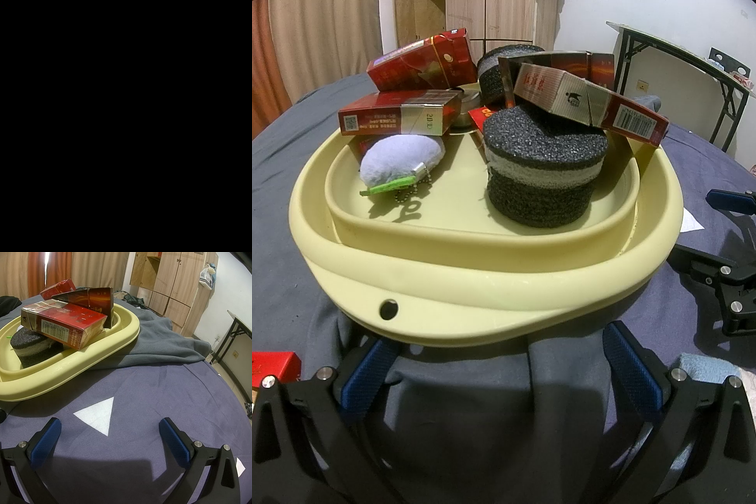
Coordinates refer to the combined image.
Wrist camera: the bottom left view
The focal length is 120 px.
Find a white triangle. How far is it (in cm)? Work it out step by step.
Position in the image: (98, 416)
Opposite edges: (77, 411), (110, 416)
Size in pixels = √((110 - 77)² + (416 - 411)²) = 33 px
Real size ≈ 3.4 cm
Distance = focal length · real size / size in pixels = 120 · 3.4 / 33 = 12.4 cm
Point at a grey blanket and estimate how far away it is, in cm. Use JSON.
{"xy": [158, 345], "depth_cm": 17.0}
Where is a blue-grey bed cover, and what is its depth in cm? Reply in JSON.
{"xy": [148, 387], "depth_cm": 14.6}
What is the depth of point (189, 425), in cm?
11.6
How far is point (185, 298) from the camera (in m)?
0.942
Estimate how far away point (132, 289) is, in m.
1.646
